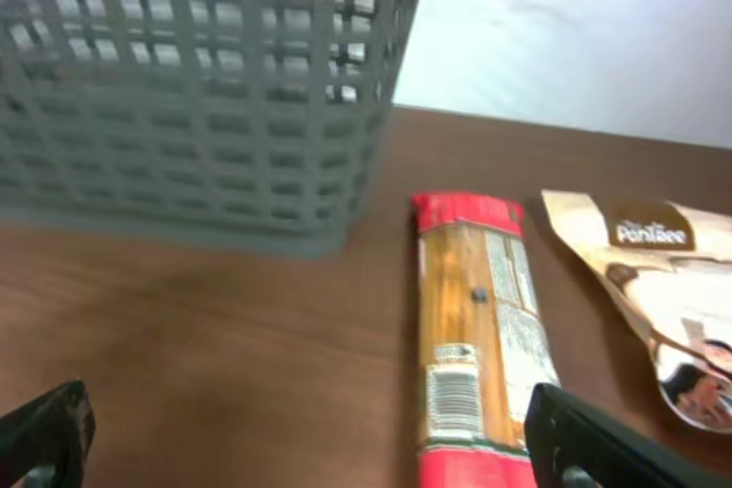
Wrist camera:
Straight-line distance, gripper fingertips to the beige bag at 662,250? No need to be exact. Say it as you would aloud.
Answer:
Forty centimetres.
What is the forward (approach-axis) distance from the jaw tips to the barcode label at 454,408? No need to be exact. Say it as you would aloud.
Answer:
Ten centimetres.
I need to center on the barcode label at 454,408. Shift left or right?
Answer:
Right.
